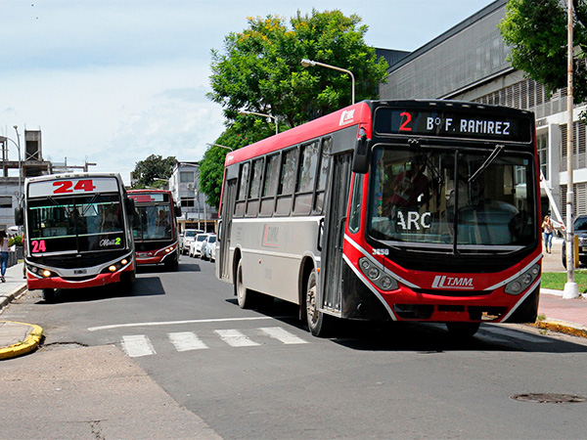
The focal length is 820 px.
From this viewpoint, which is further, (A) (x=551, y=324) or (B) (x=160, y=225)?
(B) (x=160, y=225)

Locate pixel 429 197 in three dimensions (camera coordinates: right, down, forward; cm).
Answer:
(175, -30, 1058)

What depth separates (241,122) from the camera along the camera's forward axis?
157ft

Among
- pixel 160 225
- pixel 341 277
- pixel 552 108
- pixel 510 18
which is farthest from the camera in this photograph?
pixel 552 108

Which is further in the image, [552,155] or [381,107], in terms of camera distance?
[552,155]

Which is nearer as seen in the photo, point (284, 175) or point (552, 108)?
point (284, 175)

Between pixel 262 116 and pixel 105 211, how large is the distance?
92.5ft

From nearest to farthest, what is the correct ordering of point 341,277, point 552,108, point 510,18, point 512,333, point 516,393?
point 516,393 → point 341,277 → point 512,333 → point 510,18 → point 552,108

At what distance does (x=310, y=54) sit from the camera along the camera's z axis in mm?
47490

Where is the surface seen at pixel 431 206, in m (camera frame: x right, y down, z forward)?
(1.78, -0.17, 10.57)

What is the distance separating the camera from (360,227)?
1053 centimetres

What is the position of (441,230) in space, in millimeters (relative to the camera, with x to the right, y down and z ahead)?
(1902, 132, 10570)

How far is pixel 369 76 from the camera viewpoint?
4839cm

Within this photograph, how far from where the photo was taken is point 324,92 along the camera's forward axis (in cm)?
4544

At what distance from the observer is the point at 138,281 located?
27563 mm

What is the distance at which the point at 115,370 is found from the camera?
32.7 feet

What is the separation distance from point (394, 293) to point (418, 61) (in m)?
50.9

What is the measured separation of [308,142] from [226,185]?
6.12 metres

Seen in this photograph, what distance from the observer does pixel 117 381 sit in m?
9.17

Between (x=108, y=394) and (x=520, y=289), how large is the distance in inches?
219

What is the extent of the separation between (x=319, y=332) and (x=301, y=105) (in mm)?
35534

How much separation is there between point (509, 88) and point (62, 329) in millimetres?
38691

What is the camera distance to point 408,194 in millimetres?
10595
